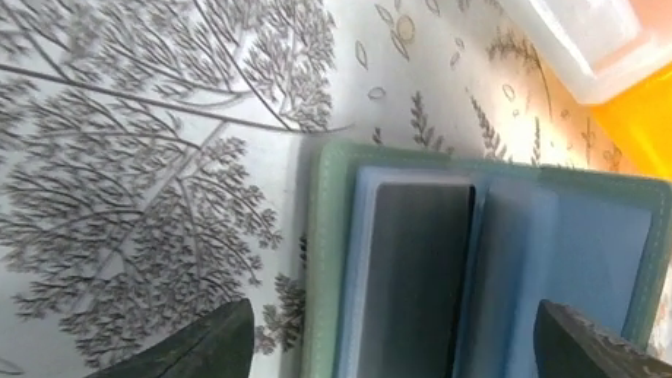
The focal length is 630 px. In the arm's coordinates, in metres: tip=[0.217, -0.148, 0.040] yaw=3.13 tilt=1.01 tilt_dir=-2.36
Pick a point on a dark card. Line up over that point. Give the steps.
Dark card: pixel (412, 298)
Going straight down, the gripper lands at: (321, 294)
Gap right in the picture: about 0.031 m
Gap up in the picture: about -0.008 m
Picture right, in the arm's axes = (cos(yaw), sin(yaw)) = (cos(3.13), sin(3.13)) = (-1.000, 0.012)
Picture up, in the arm's axes = (-sin(yaw), cos(yaw)) = (-0.012, -1.000)
Move = gap right * picture right + gap up * picture up = 0.031 * (-1.000, 0.012) + (-0.008) * (-0.012, -1.000) = (-0.031, 0.008) m
Target = tip + move = (0.217, -0.148) + (-0.031, 0.008) = (0.186, -0.140) m
Length of the move = sqrt((-0.031)^2 + 0.008^2) = 0.032 m
Already lined up (within 0.02 m)? 0.032 >= 0.02, so no
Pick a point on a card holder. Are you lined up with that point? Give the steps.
Card holder: pixel (573, 261)
Going straight down, the gripper lands at: (321, 294)
Gap right in the picture: about 0.054 m
Gap up in the picture: about 0.007 m
Picture right, in the arm's axes = (cos(yaw), sin(yaw)) = (cos(3.13), sin(3.13)) = (-1.000, 0.012)
Picture up, in the arm's axes = (-sin(yaw), cos(yaw)) = (-0.012, -1.000)
Move = gap right * picture right + gap up * picture up = 0.054 * (-1.000, 0.012) + 0.007 * (-0.012, -1.000) = (-0.054, -0.006) m
Target = tip + move = (0.217, -0.148) + (-0.054, -0.006) = (0.163, -0.154) m
Length of the move = sqrt((-0.054)^2 + (-0.006)^2) = 0.054 m
Lined up (within 0.02 m)? 0.054 >= 0.02, so no
